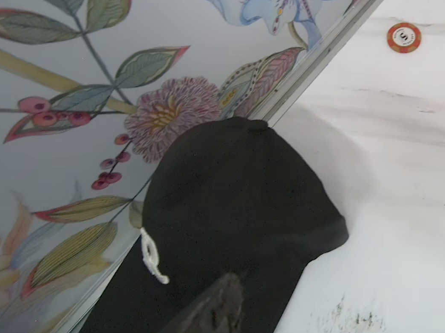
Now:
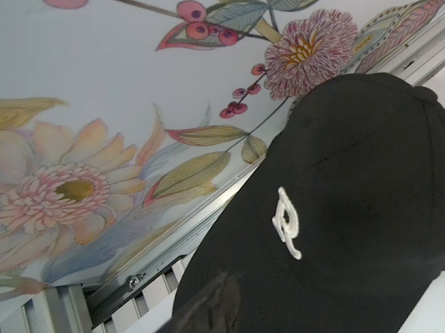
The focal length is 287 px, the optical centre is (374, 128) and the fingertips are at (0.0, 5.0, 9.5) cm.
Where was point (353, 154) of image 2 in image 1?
[192, 182]
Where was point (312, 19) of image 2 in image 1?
[164, 88]
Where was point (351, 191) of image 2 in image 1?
[191, 210]
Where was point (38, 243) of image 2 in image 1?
out of view
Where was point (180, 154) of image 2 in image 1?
[55, 234]
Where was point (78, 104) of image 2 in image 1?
out of view
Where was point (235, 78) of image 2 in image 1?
[99, 151]
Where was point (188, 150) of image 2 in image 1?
[65, 229]
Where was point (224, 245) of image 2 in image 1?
[109, 303]
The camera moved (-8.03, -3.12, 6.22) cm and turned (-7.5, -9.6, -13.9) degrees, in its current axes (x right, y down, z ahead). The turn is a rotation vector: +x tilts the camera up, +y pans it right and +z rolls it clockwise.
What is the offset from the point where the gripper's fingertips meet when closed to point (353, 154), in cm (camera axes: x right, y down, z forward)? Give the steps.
Match in image 1: (192, 182)
Lens distortion: small
Without the rotation = (192, 182) rotated by (7.5, 9.6, 13.9) degrees = (252, 106)
Disparity in x = 252 - 353 = -101 px
Pixels from centre = 252 - 374 = -122 px
Depth = (focal length * move right - pixels from centre * move ahead) / disparity = (287 * (-8.03) - (-122) * 6.22) / (-101) = (-2304.61 - (-758.84)) / (-101) = -1545.77 / (-101) = 15.3 cm
Right of the camera = (x - centre x) * depth / focal length = (353 - 374) * 15.3 / 287 = -1.1 cm
Down from the camera = (y - centre y) * depth / focal length = (154 - 128) * 15.3 / 287 = 1.4 cm
From the fingertips = (right, down, depth) - fingertips = (-1.1, 1.4, 15.3) - (0.0, 5.0, 9.5) = (-1.1, -3.6, 5.8) cm
Would closing now pinch that exact spot? no
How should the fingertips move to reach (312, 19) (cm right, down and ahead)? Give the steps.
Match in image 1: (164, 88)
Lens distortion: small
Without the rotation = (164, 88) rotated by (7.5, 9.6, 13.9) degrees = (243, 14)
Disparity in x = 243 - 312 = -69 px
Pixels from centre = 243 - 374 = -131 px
Depth = (focal length * move right - pixels from centre * move ahead) / disparity = (287 * (-8.03) - (-131) * 6.22) / (-69) = (-2304.61 - (-814.82)) / (-69) = -1489.79 / (-69) = 21.6 cm
Right of the camera ≈ -4.7 cm
Down from the camera ≈ -7.8 cm
From the fingertips = (right, down, depth) - fingertips = (-4.7, -7.8, 21.6) - (0.0, 5.0, 9.5) = (-4.7, -12.8, 12.1) cm
Would closing now pinch that exact spot? no
